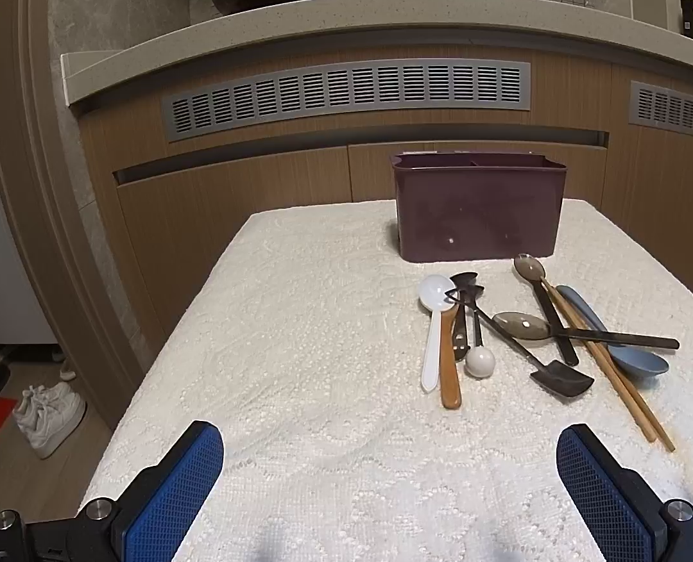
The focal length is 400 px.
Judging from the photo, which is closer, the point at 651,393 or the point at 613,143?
the point at 651,393

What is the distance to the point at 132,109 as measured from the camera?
0.576 metres

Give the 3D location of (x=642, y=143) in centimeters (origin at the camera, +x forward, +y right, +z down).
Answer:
(52.0, 51.0, -25.7)

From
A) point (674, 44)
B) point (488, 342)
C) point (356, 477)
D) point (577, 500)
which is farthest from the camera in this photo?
point (674, 44)

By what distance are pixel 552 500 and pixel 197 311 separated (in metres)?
0.348

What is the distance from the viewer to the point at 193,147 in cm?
60.6

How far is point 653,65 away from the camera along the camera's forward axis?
1.476 feet

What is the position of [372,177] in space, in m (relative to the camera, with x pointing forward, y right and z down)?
(0.615, 0.039, -0.165)

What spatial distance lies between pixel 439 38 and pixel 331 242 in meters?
0.350

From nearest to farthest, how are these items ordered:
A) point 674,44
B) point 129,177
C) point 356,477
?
point 356,477
point 674,44
point 129,177

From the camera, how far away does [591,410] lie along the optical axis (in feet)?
0.707

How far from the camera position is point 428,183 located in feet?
1.238

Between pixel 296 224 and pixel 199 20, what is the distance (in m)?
0.925

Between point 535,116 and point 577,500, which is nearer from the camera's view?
point 577,500

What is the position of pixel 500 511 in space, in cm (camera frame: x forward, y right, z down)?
(16.9, 7.8, 12.0)

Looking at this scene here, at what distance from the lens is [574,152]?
21.73 inches

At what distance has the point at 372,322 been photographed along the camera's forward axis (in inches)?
13.23

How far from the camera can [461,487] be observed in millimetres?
187

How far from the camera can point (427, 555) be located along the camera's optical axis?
155mm

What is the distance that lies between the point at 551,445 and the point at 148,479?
215 mm

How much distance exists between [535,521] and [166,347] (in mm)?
321

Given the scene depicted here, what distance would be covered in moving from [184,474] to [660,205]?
82.1 centimetres
